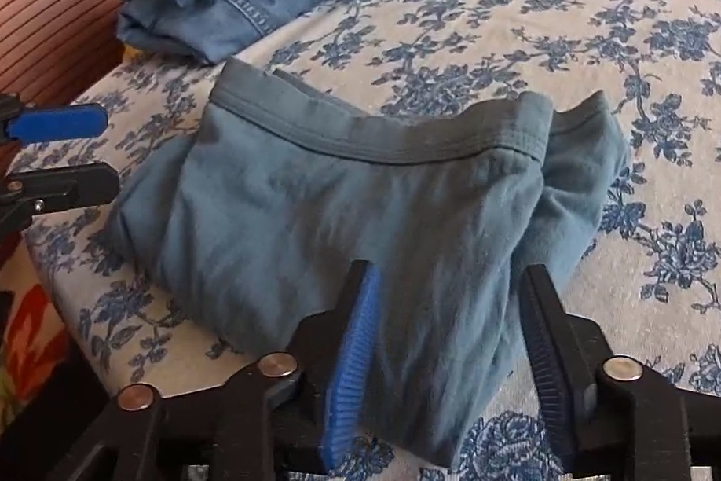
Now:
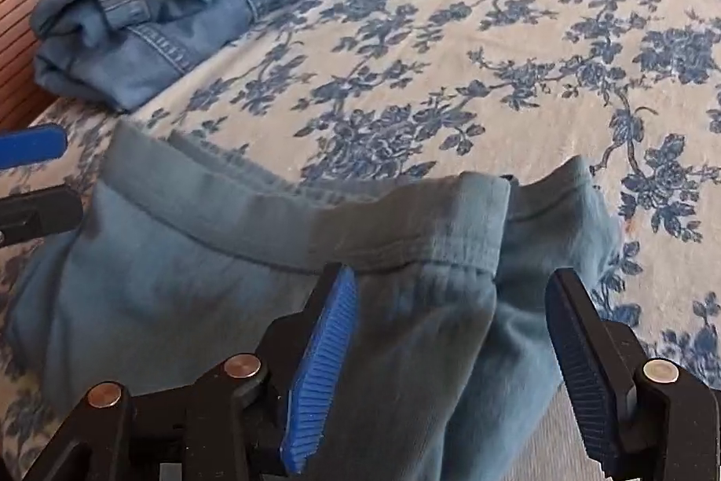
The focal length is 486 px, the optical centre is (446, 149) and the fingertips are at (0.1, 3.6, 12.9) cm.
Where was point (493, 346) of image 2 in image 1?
[542, 210]
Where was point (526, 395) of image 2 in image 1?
[567, 241]
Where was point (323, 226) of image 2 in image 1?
[412, 135]
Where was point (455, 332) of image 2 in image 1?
[518, 193]
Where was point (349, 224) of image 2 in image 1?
[433, 131]
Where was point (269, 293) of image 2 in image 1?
[369, 182]
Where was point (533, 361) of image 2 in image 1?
[570, 221]
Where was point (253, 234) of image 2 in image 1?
[354, 141]
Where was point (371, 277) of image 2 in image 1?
[454, 162]
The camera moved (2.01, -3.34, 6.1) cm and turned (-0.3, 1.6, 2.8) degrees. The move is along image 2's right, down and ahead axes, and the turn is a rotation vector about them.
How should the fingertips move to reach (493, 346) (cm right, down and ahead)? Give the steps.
Same point in image 1: (542, 210)
Lens distortion: too large to triangulate
Depth ~ 12.4 cm
Right of the camera ~ 1.3 cm
Down from the camera ~ 5.3 cm
Offset = (right, down, depth) - fingertips = (1.3, 5.3, 12.4) - (0.1, 3.6, 12.9) = (1.2, 1.7, -0.5) cm
Would the fingertips close on that exact spot? maybe
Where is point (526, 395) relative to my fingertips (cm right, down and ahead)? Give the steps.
Same point in image 1: (567, 241)
Lens distortion: too large to triangulate
Depth ~ 11.7 cm
Right of the camera ~ 2.1 cm
Down from the camera ~ 6.6 cm
Offset = (right, down, depth) - fingertips = (2.1, 6.6, 11.7) - (0.1, 3.6, 12.9) = (2.0, 3.0, -1.2) cm
Would the fingertips close on that exact spot? no
